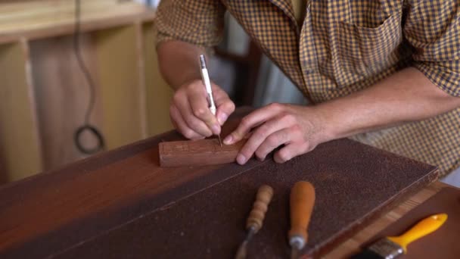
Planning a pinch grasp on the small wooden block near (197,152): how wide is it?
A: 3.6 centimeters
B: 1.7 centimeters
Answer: A
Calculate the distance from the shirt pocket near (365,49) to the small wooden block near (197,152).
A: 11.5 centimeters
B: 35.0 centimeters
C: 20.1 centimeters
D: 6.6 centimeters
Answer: B
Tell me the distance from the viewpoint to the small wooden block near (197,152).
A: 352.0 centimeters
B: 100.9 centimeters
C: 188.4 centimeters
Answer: B
